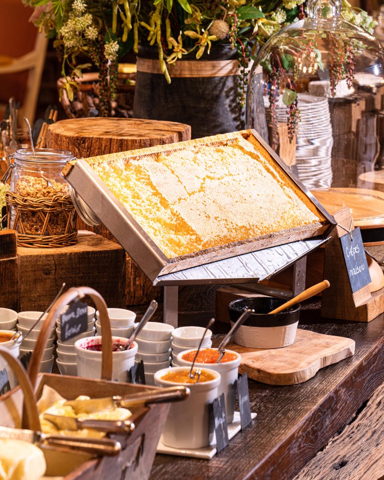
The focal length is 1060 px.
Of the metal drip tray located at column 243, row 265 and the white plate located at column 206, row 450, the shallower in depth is the white plate.
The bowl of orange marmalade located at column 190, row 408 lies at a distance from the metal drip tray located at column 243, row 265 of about 0.4 m.
